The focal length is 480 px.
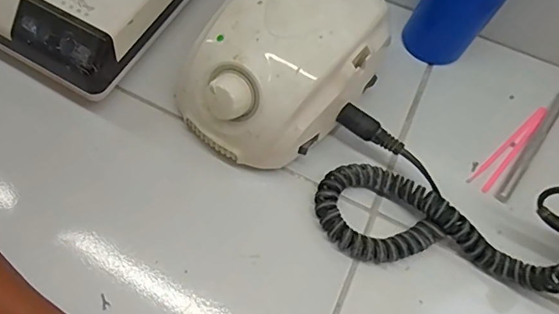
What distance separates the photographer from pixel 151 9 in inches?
12.67

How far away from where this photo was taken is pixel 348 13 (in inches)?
12.51

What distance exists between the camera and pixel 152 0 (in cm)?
31.8

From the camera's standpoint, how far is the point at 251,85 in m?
0.297

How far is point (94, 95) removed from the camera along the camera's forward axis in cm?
31.9

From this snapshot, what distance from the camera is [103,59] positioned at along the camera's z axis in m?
0.299

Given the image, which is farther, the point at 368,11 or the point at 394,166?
the point at 394,166

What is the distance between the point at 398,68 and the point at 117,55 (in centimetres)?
22.0

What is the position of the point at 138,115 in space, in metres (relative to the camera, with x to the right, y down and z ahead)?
(-0.107, -0.031, 0.347)

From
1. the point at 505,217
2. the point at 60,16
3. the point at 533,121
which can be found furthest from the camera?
the point at 533,121

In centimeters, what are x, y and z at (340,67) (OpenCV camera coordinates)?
(3.6, -5.7, 31.3)

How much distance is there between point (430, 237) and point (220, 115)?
0.152m

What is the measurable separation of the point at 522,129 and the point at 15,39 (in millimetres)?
374

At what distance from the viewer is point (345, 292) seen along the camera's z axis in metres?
0.321

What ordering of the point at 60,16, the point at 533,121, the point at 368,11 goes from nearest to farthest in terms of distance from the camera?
the point at 60,16 < the point at 368,11 < the point at 533,121

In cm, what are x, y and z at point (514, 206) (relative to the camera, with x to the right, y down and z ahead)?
(15.4, 3.2, 37.1)

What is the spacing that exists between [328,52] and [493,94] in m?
0.169

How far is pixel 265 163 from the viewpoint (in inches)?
13.16

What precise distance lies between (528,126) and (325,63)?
0.182 metres

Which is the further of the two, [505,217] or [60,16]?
[505,217]

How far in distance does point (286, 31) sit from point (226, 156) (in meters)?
0.094

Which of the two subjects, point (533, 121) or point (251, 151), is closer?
point (251, 151)

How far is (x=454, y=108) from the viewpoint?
1.311 feet
